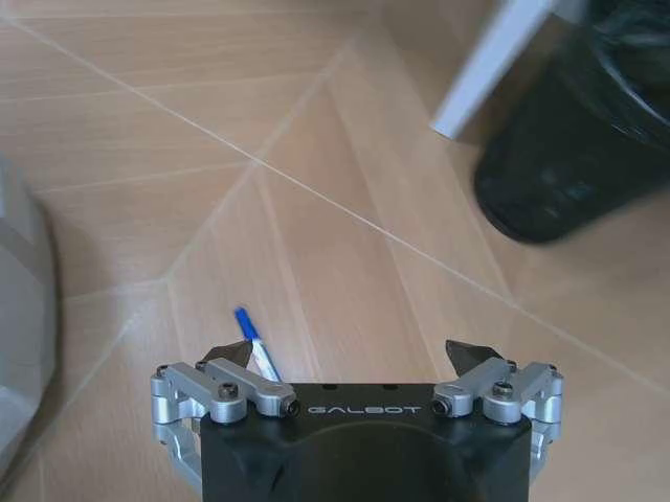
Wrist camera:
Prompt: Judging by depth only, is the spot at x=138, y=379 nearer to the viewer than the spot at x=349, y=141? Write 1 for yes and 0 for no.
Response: 1

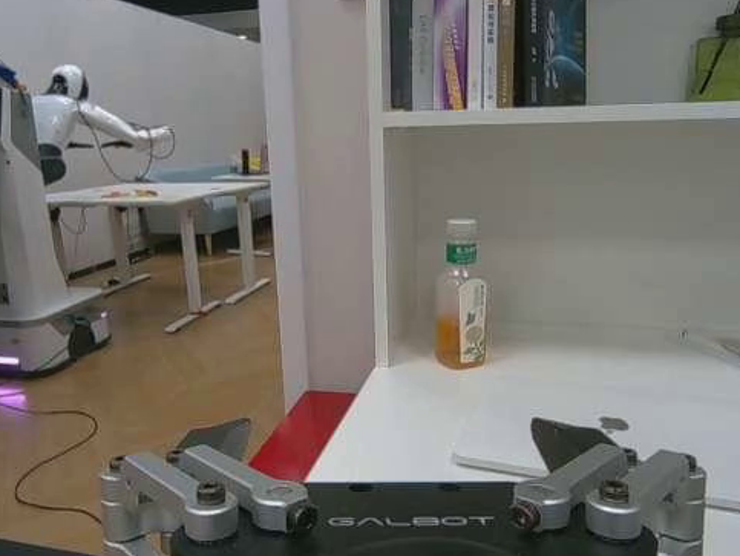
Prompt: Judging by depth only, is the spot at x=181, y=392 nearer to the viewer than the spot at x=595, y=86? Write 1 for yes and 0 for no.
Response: 0

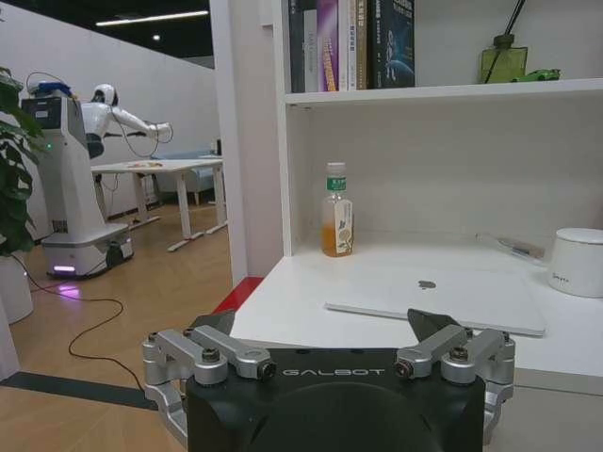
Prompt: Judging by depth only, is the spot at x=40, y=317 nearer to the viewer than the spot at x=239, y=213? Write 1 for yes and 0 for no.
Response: 0

